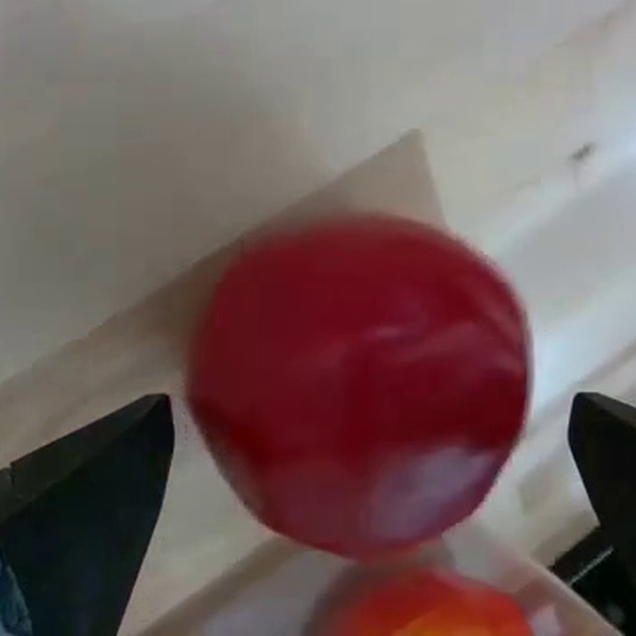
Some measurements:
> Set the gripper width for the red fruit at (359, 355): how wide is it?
61 mm
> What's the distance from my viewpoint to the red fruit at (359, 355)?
91 mm
